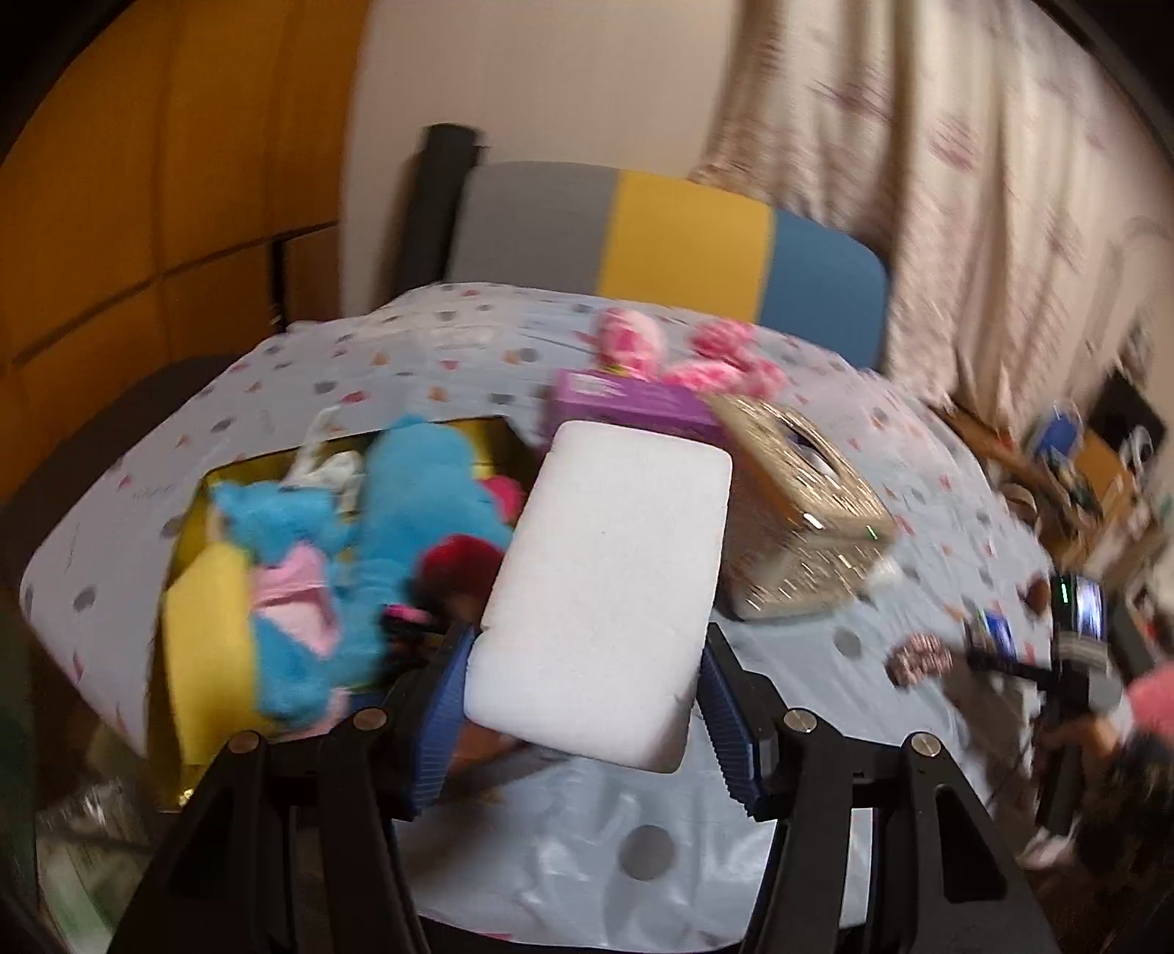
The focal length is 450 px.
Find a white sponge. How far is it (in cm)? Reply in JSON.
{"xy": [585, 657], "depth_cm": 10.5}
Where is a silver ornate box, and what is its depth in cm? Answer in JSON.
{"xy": [808, 528], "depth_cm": 25.5}
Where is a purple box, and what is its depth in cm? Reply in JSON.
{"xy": [585, 395], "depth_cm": 31.8}
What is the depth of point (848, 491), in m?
0.283
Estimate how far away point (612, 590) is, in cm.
11.5
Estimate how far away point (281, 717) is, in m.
0.145
